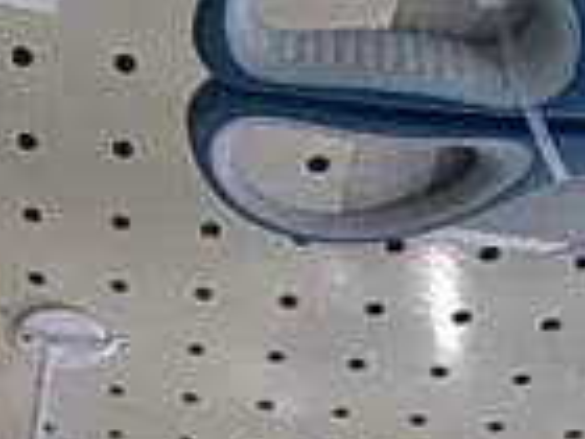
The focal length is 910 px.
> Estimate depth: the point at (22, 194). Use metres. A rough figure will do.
The point at (22, 194) sits about 0.28 m away.
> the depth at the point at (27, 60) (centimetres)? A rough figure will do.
Somewhere near 25 cm.
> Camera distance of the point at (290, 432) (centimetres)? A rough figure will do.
About 36 cm.
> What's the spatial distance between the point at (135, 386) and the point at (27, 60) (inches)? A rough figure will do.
They're about 6 in apart.
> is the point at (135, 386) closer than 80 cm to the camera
yes
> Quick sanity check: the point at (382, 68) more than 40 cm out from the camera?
no
